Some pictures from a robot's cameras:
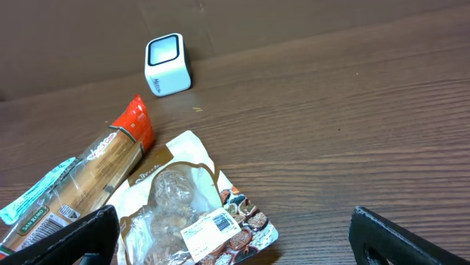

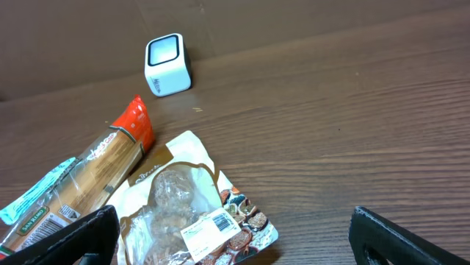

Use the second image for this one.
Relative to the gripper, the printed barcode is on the left.
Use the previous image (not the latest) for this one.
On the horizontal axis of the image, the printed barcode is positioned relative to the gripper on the left.
